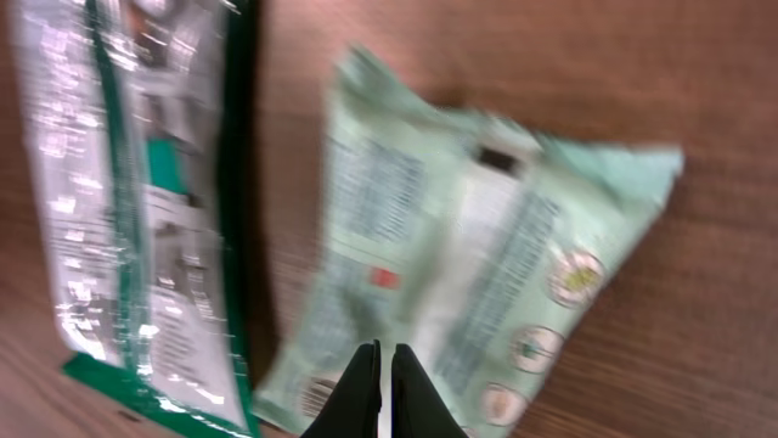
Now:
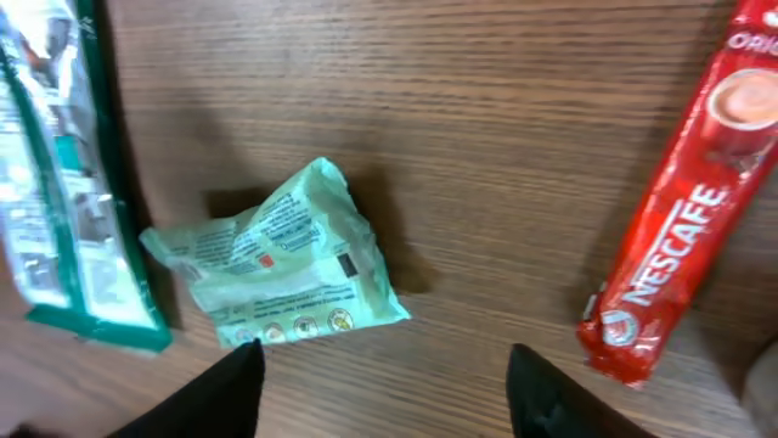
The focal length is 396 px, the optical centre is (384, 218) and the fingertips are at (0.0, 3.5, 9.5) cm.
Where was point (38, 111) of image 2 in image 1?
[128, 99]
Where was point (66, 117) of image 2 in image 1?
[173, 113]
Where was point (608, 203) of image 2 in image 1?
out of view
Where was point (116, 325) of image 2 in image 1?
[182, 408]
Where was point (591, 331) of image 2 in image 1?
out of view
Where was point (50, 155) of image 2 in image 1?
[132, 160]
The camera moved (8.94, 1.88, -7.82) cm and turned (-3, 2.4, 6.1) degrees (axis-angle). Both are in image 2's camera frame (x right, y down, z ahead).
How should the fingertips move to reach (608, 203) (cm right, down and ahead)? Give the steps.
Match in image 1: out of view, so can't triangulate
Depth by eye ≈ 14.4 cm
Right of the camera = (x − centre x) × depth / focal length = (608 − 384) × 14.4 / 396 = 8.1 cm
Down from the camera = (y − centre y) × depth / focal length = (203 − 218) × 14.4 / 396 = -0.5 cm
Offset = (right, down, depth) − fingertips = (8.1, -0.5, 14.4) − (0.0, 3.5, 9.5) = (8.1, -4.0, 4.9) cm
Would closing now pinch that exact spot? no
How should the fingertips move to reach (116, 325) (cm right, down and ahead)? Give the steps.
Match in image 1: (182, 408)
Lens distortion: small
With the camera's turn undone = (182, 408) rotated by (3, -2.4, -6.1) degrees = (186, 408)
Parallax in y = 408 − 325 = 83 px
Pixels from centre = 408 − 218 = 190 px
Depth = (focal length × move down − pixels from centre × move ahead) / parallax = (396 × 1.88 − 190 × (-7.82)) / 83 = (744.48 − (-1485.8)) / 83 = 2230.28 / 83 = 26.9 cm
Right of the camera ≈ -18.5 cm
Down from the camera ≈ 7.4 cm
Offset = (right, down, depth) − fingertips = (-18.5, 7.4, 26.9) − (0.0, 3.5, 9.5) = (-18.5, 3.9, 17.4) cm
Would closing now pinch that exact spot? no
